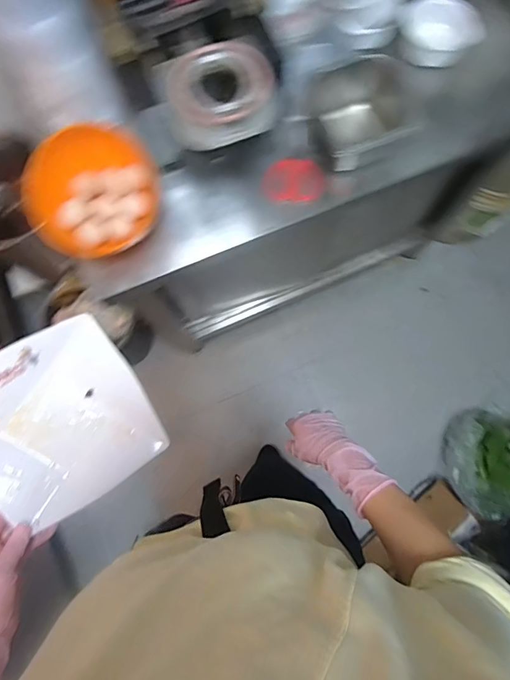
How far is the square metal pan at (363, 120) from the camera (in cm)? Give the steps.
Edges: (313, 144), (415, 95)
Real size ≈ 20.5 cm
Size in the image = √((415 - 313)² + (144 - 95)²) = 113 px
Focal length ≈ 420 px
Distance from the camera = focal length × real size / size in the image = 420 × 20.5 / 113 = 76.2 cm
